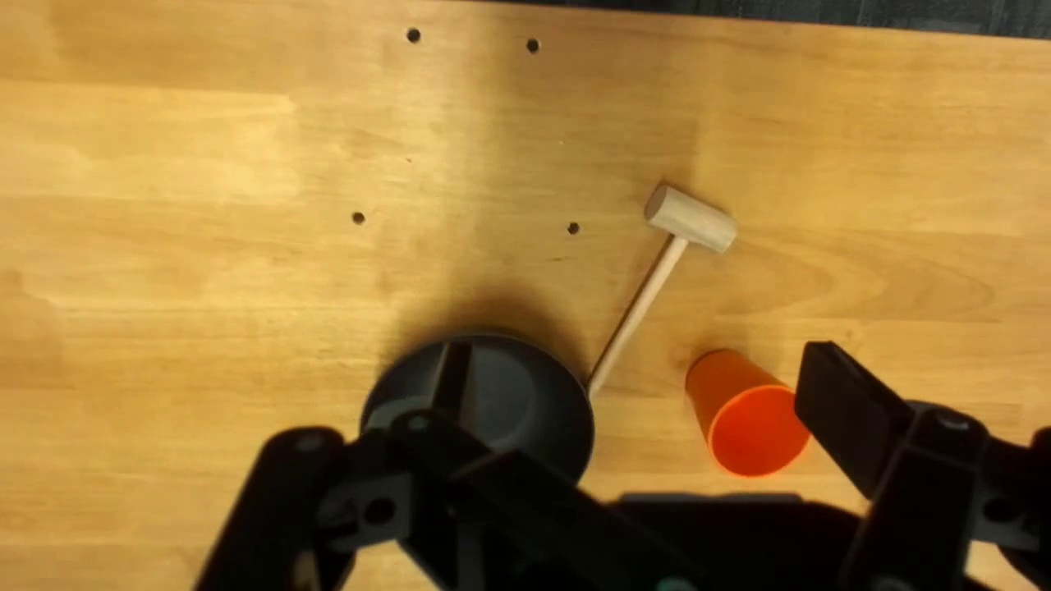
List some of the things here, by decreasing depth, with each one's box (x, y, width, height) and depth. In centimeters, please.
black bowl: [360, 333, 234, 150], 50.3 cm
orange cup: [686, 350, 124, 127], 49.2 cm
wooden mallet: [588, 186, 149, 210], 43.6 cm

